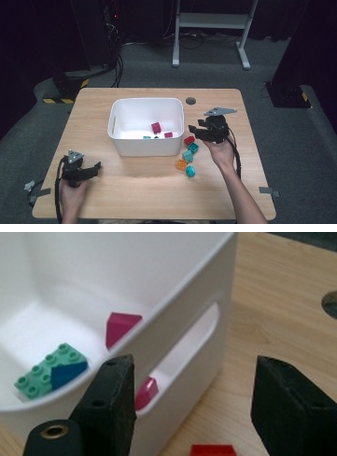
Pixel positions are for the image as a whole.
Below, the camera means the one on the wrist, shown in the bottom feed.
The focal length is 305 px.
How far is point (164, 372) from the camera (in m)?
0.28
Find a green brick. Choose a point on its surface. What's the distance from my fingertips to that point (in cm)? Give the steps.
Where the fingertips would meet: pixel (194, 394), depth ≈ 11.2 cm
Green brick: pixel (46, 374), depth ≈ 28.0 cm
Ahead = object depth - fingertip depth = 28.0 - 11.2 = 16.8 cm
Right of the fingertips ≈ -12.2 cm
Down from the fingertips ≈ -0.6 cm
Total distance = √(ahead² + right² + down²) = √(16.8² + (-12.2)² + (-0.6)²) = 20.8 cm
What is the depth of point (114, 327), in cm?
28.6
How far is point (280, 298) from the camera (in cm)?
33.2
